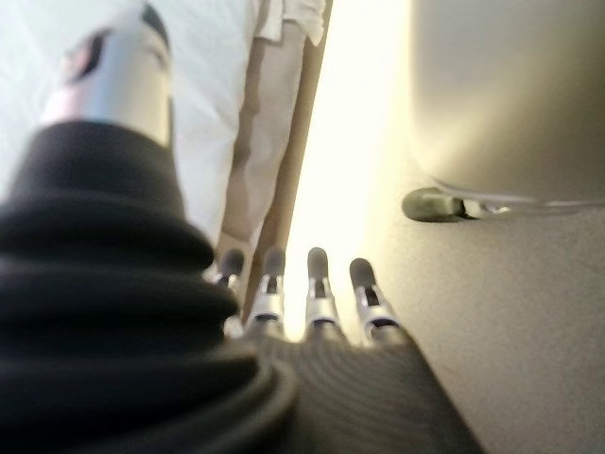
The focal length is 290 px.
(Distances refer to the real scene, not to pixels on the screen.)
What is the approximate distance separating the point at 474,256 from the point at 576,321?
184 millimetres

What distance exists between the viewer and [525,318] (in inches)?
21.85

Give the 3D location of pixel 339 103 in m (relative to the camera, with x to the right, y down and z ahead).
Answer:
(0.134, -0.245, 0.674)

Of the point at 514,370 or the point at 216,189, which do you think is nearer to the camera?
the point at 216,189

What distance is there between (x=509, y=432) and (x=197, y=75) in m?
0.772

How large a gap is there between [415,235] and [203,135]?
0.472 m

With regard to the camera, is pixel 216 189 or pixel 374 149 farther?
pixel 374 149

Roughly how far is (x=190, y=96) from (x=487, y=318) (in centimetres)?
64.2

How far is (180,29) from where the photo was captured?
36.3 centimetres

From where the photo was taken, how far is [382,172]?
0.644m

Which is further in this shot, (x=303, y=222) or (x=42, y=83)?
(x=303, y=222)

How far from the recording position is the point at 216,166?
38.6cm

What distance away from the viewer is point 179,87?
37.1cm

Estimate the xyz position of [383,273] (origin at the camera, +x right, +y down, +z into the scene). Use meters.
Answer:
(0.218, 0.133, 0.634)

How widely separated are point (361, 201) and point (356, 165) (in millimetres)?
84

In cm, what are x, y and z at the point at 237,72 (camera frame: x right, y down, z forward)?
(-5.5, -17.9, 38.3)

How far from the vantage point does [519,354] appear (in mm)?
549

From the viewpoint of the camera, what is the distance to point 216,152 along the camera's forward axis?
0.387m

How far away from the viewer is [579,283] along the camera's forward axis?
53.3cm

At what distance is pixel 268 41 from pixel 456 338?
624 millimetres

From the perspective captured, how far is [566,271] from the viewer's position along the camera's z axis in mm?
541
